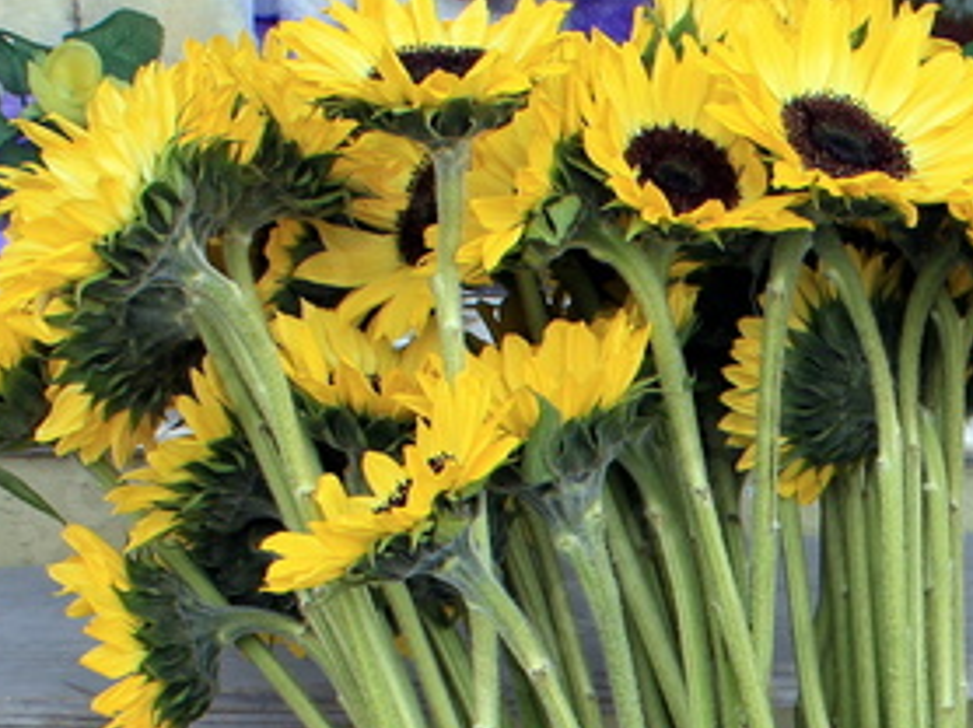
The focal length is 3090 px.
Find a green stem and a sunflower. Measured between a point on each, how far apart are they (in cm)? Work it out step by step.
Green stem: pixel (736, 628), depth: about 135.9 cm
Sunflower: pixel (141, 236), depth: about 127.2 cm
Offset in the image plane: about 29.4 cm
Depth offset = 135.9 - 127.2 = 8.7 cm
Distance = sqrt(offset in the image plane^2 + depth offset^2) = sqrt(29.4^2 + 8.7^2) = 30.7 cm
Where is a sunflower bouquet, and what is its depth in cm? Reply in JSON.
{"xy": [607, 439], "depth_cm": 131.4}
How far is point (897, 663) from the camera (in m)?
1.386
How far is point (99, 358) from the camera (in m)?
1.332
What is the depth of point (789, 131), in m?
1.282
